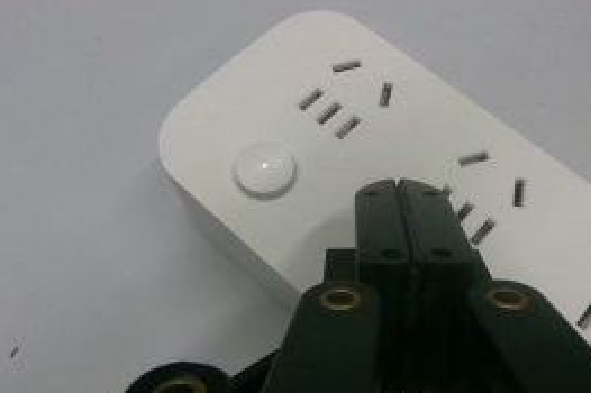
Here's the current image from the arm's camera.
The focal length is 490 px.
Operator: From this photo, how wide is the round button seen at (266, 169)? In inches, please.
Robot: 0.6 in
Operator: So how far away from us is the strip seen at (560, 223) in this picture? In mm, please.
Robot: 116 mm
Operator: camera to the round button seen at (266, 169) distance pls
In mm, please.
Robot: 116 mm
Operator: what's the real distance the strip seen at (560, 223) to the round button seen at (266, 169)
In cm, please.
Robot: 7.1 cm
